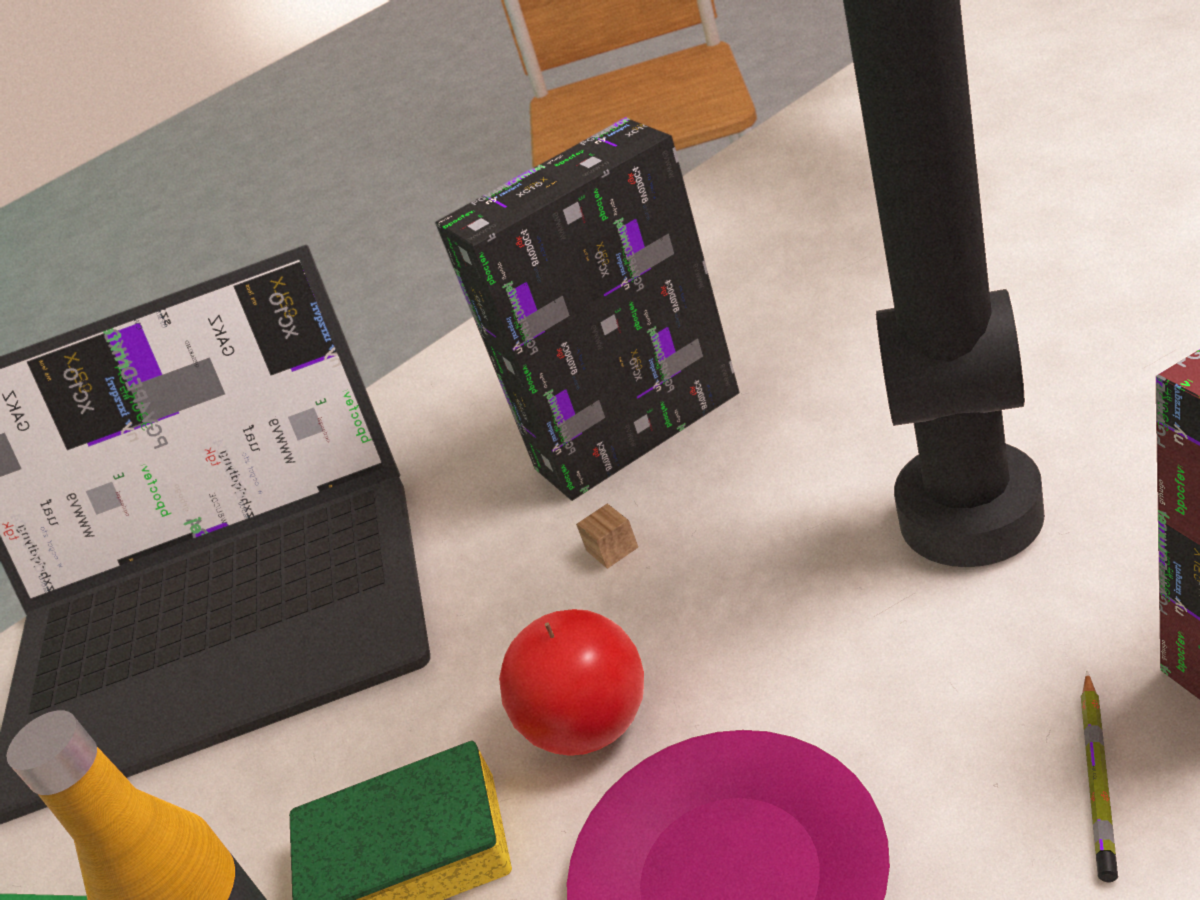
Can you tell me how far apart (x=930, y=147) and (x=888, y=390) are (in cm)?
14.9

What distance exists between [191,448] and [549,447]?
285 millimetres

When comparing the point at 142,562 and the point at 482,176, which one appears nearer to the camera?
the point at 142,562

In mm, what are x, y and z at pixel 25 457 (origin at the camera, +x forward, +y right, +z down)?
(960, -432, 6)

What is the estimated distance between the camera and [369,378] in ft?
9.624

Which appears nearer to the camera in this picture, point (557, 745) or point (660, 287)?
point (557, 745)

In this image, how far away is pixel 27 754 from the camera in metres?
0.519

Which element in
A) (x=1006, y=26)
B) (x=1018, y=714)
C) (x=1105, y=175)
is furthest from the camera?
(x=1006, y=26)

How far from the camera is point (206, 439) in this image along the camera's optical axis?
3.176 feet

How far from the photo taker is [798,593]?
79.0cm

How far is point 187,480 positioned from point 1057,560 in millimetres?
626

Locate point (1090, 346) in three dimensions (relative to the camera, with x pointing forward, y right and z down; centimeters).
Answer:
(89.4, 34.4, -7.3)

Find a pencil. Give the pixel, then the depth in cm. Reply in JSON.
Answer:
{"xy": [1098, 784], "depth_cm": 62.5}

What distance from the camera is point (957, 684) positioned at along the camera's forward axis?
0.704m

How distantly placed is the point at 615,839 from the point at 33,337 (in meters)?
3.409

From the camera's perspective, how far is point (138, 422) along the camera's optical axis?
37.86 inches

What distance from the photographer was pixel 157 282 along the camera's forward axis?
3.683 m

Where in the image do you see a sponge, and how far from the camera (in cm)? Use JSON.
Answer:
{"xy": [403, 833], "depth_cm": 68.9}

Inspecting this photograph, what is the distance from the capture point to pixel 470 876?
680mm
